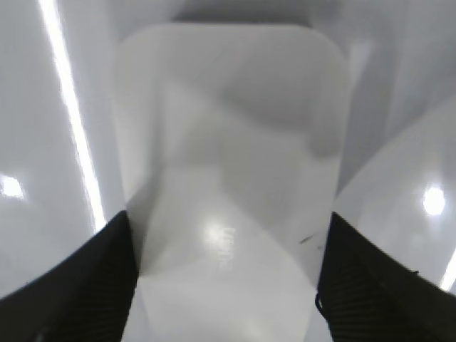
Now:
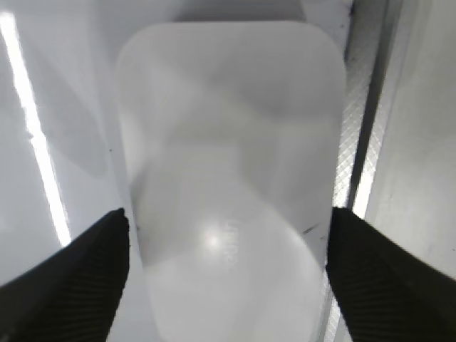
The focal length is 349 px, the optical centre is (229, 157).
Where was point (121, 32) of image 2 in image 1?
out of view
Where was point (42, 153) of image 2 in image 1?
out of view
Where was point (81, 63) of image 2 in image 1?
out of view
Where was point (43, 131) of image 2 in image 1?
out of view
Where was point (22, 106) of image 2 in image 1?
out of view
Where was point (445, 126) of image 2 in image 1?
out of view
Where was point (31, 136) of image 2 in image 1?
out of view
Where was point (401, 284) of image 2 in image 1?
on the gripper
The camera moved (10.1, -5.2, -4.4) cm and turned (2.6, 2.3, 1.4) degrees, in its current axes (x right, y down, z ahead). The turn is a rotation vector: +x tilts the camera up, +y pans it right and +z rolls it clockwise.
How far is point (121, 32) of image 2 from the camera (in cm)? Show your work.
Match in image 1: out of view, so can't triangulate
Depth by eye: about 10.8 cm
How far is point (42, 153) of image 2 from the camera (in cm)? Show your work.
Match in image 1: out of view, so can't triangulate
Depth by eye: about 13.1 cm
